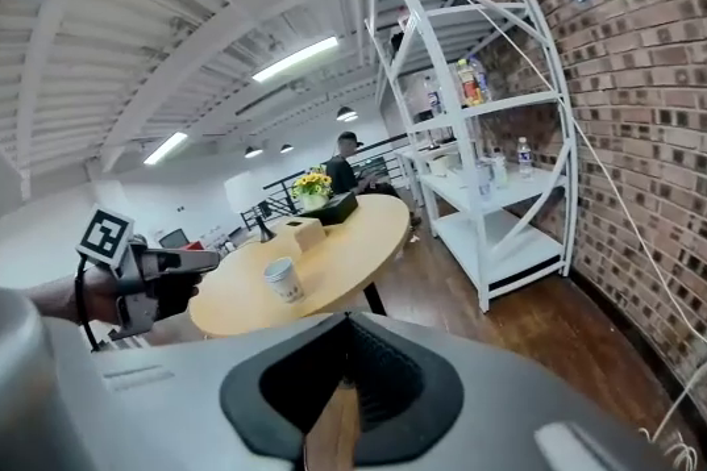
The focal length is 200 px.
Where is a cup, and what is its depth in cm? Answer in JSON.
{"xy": [279, 276], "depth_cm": 39.0}
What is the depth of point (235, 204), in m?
0.815
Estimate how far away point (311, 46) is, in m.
1.779
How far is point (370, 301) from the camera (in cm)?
100.6
